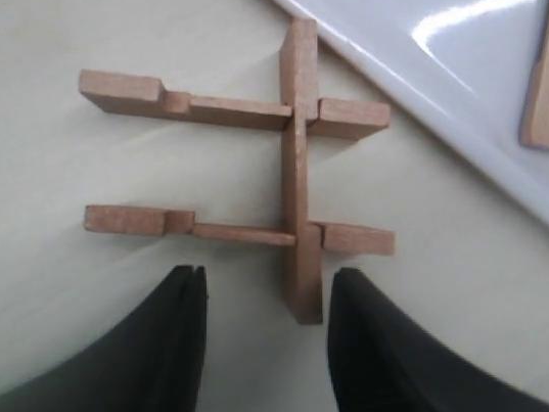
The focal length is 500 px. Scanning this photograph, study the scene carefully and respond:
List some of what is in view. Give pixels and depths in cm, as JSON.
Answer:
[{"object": "crossing stick", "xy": [304, 299], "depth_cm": 12.0}, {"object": "wooden lattice puzzle", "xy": [291, 174], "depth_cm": 12.8}]

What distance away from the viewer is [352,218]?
0.146 m

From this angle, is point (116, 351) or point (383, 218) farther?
point (383, 218)

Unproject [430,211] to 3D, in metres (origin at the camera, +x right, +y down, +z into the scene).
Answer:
(0.046, 0.001, 0.148)

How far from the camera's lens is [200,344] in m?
0.113

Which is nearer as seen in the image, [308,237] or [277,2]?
[308,237]

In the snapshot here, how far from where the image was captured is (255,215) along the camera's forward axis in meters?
0.144

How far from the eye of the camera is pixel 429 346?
83 millimetres

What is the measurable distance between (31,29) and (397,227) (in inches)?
4.60

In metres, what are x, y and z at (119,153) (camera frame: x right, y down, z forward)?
(-0.043, -0.015, 0.140)

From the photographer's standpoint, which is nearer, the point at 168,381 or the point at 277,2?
the point at 168,381

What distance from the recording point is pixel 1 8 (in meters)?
0.138

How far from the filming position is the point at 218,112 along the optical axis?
0.127 meters

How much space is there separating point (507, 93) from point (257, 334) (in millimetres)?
102

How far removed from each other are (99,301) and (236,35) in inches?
3.30

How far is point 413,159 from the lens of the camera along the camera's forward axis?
0.148 meters

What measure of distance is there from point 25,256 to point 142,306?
0.203 feet

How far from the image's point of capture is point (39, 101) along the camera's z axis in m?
0.139
